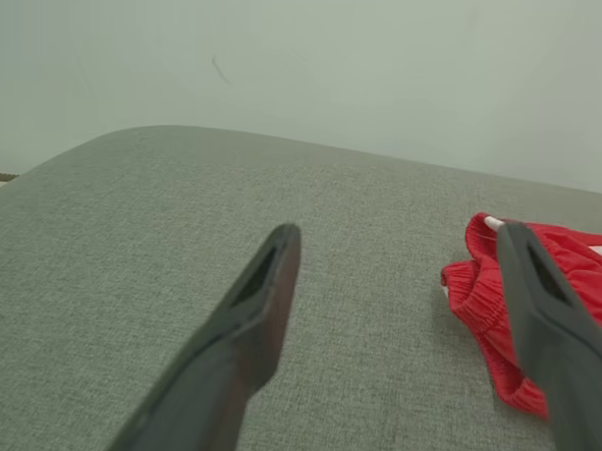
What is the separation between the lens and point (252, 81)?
0.618 meters

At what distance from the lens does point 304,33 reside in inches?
22.68

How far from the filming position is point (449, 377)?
0.229 metres

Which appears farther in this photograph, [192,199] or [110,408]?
[192,199]

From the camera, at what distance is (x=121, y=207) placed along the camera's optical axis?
0.356 m

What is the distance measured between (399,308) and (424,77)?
38.0 cm

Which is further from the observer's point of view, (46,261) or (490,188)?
(490,188)

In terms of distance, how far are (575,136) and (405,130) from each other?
20.6 cm

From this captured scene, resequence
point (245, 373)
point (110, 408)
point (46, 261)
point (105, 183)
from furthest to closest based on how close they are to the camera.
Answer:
point (105, 183) > point (46, 261) > point (110, 408) > point (245, 373)

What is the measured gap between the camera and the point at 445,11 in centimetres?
52.6

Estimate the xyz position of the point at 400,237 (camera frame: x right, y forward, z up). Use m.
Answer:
(0.065, 0.322, -0.008)

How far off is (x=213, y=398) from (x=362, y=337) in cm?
18.3

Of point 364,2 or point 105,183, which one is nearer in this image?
point 105,183

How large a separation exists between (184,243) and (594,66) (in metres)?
0.484

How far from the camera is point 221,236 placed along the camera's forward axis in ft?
1.055

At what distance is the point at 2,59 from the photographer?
0.688 metres

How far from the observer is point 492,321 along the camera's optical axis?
0.214m

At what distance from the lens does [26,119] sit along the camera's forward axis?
0.718 m

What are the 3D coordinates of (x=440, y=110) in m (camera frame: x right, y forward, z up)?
(0.167, 0.576, 0.139)

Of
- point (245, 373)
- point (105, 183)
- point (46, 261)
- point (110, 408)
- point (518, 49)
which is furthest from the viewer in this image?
point (518, 49)

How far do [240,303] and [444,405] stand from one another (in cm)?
16.2

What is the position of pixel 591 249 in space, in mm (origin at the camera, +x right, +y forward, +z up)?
(160, 255, -15)

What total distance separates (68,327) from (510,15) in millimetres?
506
